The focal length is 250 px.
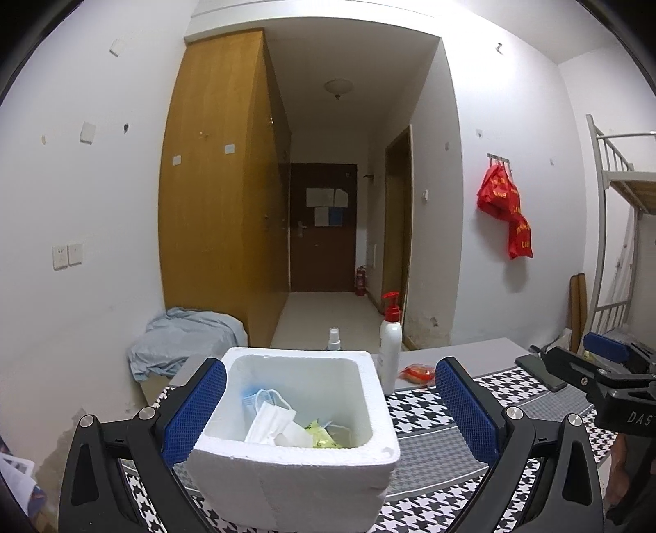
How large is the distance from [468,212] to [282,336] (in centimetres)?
198.5

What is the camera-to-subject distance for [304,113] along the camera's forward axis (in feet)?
9.085

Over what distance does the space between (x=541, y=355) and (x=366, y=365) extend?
1.882 m

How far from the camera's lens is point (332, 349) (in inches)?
18.27

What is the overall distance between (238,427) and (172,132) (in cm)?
172.5

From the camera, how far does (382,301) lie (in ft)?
10.108

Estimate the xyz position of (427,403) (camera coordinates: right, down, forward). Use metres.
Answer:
(0.188, 0.227, 0.420)

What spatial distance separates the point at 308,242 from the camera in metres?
3.935

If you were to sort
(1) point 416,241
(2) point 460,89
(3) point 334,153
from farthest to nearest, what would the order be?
1. (3) point 334,153
2. (1) point 416,241
3. (2) point 460,89

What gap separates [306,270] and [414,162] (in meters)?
2.515

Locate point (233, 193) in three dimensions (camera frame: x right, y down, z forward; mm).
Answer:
(-554, -524, 1305)

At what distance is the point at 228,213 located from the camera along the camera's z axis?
1329 millimetres

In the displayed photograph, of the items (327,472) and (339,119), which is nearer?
(327,472)

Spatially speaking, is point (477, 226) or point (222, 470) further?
point (477, 226)

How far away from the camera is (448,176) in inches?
56.38

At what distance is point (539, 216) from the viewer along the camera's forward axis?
1329mm

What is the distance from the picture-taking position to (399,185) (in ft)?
8.699
